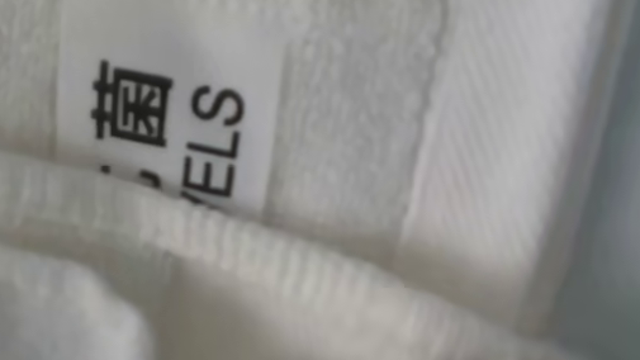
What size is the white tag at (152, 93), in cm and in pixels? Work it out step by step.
True size ~ 3.0 cm
Edge pixels: (59, 69), (273, 125)
Size in pixels = sqrt((273 - 59)**2 + (125 - 69)**2) = 221 px
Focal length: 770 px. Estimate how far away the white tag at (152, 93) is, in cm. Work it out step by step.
Distance = focal length * true size / size in pixels = 770 * 3.0 / 221 = 10.5 cm
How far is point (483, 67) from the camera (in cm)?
10.1
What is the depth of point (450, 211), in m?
0.107
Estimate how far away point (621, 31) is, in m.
0.099
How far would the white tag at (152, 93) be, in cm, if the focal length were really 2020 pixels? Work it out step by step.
Distance = focal length * true size / size in pixels = 2020 * 3.0 / 221 = 27.4 cm
